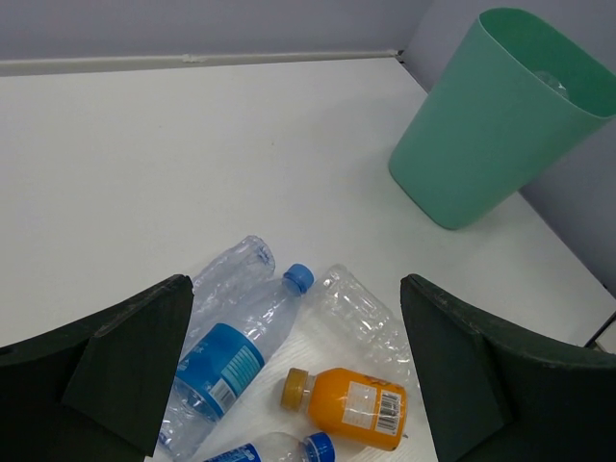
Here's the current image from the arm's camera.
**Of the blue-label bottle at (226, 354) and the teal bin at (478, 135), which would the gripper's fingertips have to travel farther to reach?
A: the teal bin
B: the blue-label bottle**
A

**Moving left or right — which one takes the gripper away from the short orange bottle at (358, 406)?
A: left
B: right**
A

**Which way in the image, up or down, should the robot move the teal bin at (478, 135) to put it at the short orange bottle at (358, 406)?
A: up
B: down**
B

